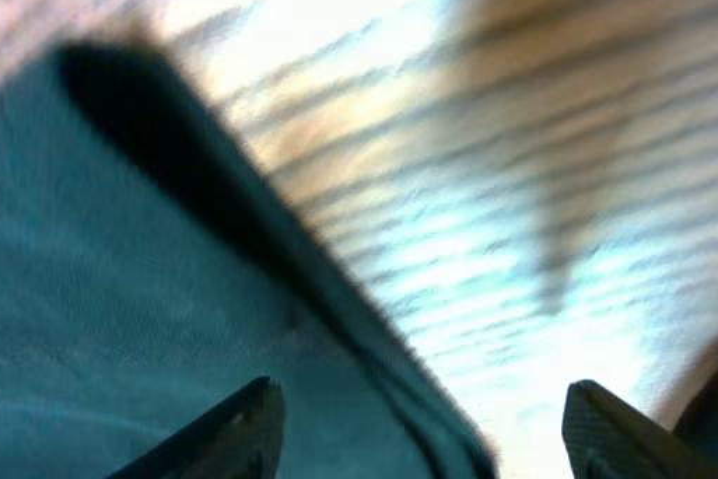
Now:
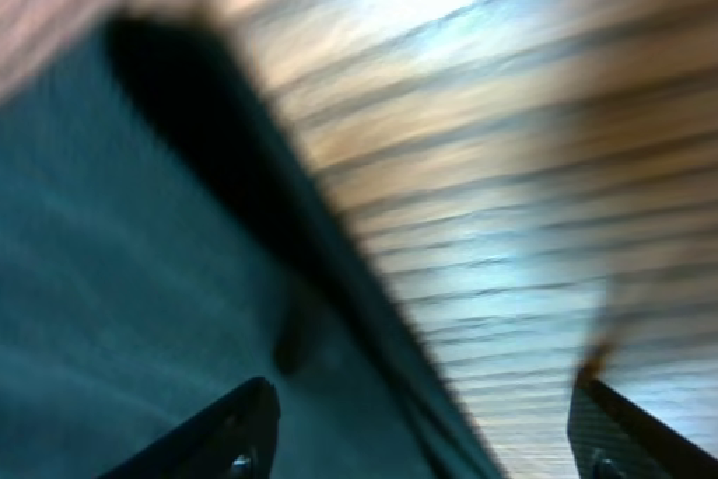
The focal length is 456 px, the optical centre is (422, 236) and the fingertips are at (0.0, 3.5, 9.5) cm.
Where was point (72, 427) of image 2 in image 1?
[41, 462]
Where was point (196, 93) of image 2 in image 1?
[144, 111]
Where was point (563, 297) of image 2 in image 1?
[503, 256]
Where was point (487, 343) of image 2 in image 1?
[443, 308]
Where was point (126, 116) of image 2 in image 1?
[86, 138]
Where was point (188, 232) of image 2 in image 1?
[153, 241]
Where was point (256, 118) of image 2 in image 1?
[205, 129]
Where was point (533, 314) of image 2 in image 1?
[479, 275]
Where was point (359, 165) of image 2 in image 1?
[304, 162]
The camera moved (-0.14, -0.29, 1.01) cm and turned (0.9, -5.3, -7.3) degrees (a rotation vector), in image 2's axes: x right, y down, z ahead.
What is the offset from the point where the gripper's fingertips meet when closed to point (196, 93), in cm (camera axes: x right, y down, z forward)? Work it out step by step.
In image 1: (144, 111)
Lens distortion: small
Corrected for the turn = (144, 111) rotated by (-0.9, 5.3, 7.3) degrees = (216, 95)
Parallax in x = 216 - 196 = 20 px
Pixels from centre = 216 - 422 = -206 px
Depth = (focal length * move right - pixels from centre * move ahead) / parallax = (456 * (-0.14) - (-206) * 1.01) / 20 = (-63.84 - (-208.06)) / 20 = 144.22 / 20 = 7.2 cm
Right of the camera = (x - centre x) * depth / focal length = (196 - 422) * 7.2 / 456 = -3.6 cm
Down from the camera = (y - centre y) * depth / focal length = (93 - 236) * 7.2 / 456 = -2.3 cm
Offset = (right, down, depth) - fingertips = (-3.6, -2.3, 7.2) - (0.0, 3.5, 9.5) = (-3.6, -5.8, -2.3) cm
If I closed now, would that point be between the fingertips? no
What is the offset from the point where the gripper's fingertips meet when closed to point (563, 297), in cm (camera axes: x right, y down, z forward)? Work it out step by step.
In image 1: (503, 256)
Lens distortion: small
Corrected for the turn = (503, 256) rotated by (-0.9, 5.3, 7.3) degrees = (544, 277)
Parallax in y = 277 - 297 = -20 px
Pixels from centre = 277 - 236 = 41 px
Depth = (focal length * move down - pixels from centre * move ahead) / parallax = (456 * (-0.29) - 41 * 1.01) / (-20) = (-132.24 - 41.41) / (-20) = -173.65 / (-20) = 8.7 cm
Right of the camera = (x - centre x) * depth / focal length = (563 - 422) * 8.7 / 456 = 2.7 cm
Down from the camera = (y - centre y) * depth / focal length = (297 - 236) * 8.7 / 456 = 1.2 cm
Offset = (right, down, depth) - fingertips = (2.7, 1.2, 8.7) - (0.0, 3.5, 9.5) = (2.7, -2.3, -0.8) cm
If I closed now, would that point be between the fingertips? no
